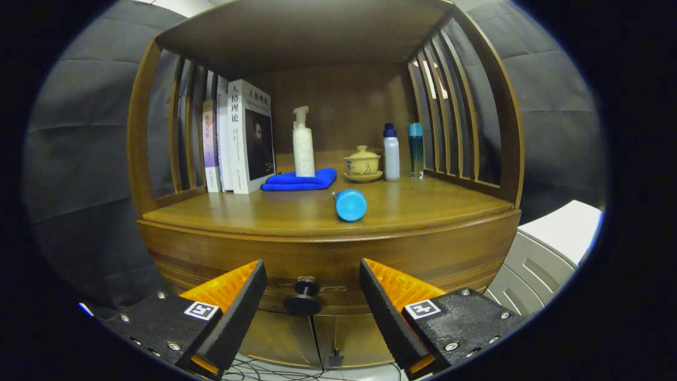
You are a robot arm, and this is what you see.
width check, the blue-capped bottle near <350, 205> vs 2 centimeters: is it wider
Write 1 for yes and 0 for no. 1
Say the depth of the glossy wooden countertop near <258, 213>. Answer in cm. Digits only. 25.5
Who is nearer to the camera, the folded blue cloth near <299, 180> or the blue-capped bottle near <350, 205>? blue-capped bottle
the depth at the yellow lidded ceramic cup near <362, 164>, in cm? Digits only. 39.9
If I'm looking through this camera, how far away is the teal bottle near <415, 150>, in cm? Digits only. 41.2
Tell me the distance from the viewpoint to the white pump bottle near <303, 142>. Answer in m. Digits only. 0.432
